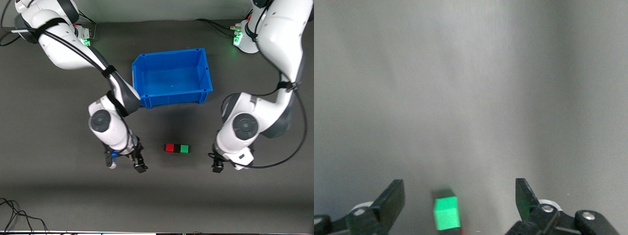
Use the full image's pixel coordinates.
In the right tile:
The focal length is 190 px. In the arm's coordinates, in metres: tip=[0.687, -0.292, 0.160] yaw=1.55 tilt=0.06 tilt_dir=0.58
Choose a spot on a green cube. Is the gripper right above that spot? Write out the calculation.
Green cube: pixel (446, 213)
Where the gripper would land: (463, 142)
Gap right in the picture ~ -0.028 m
Gap up in the picture ~ -0.105 m
Picture right, in the arm's axes = (cos(yaw), sin(yaw)) = (cos(1.55), sin(1.55)) = (0.021, 1.000)
Picture up, in the arm's axes = (-sin(yaw), cos(yaw)) = (-1.000, 0.021)
Move = gap right * picture right + gap up * picture up = -0.028 * (0.021, 1.000) + (-0.105) * (-1.000, 0.021) = (0.104, -0.030) m
Target = tip + move = (0.687, -0.292) + (0.104, -0.030) = (0.791, -0.322) m
Length of the move = sqrt(0.104**2 + (-0.030)**2) = 0.108 m
Lined up (within 0.02 m)? 0.108 >= 0.02, so no
